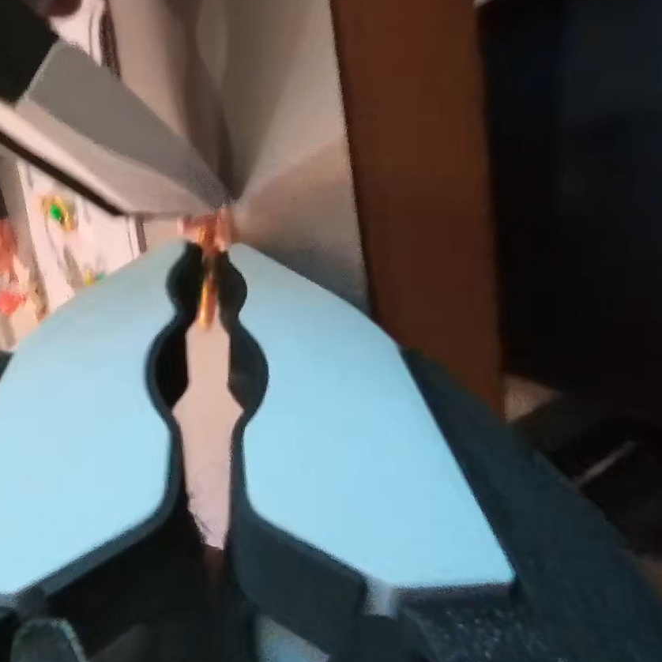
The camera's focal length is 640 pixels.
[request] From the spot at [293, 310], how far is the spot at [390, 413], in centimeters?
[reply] Just about 2.6cm.
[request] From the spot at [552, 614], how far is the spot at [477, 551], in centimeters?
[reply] Just about 0.8cm.
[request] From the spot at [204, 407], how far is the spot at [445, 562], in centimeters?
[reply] Just about 14.1cm.
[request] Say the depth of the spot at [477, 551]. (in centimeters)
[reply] That's 7.3cm.
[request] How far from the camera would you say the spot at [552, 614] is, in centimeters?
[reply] 6.8cm.
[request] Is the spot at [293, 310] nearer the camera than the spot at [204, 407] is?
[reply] Yes
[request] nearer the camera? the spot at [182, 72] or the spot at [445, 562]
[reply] The spot at [445, 562], I think.
